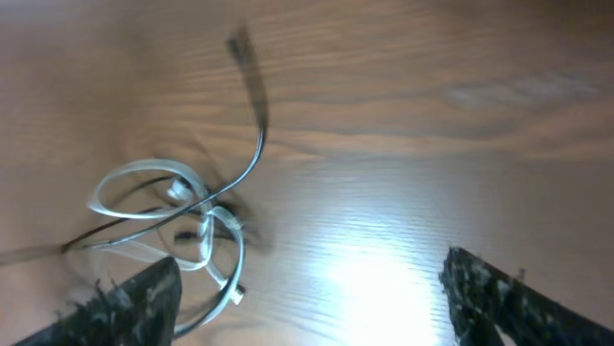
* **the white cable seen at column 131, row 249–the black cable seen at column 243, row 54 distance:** 297 millimetres
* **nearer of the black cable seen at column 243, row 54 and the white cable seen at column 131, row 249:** the black cable
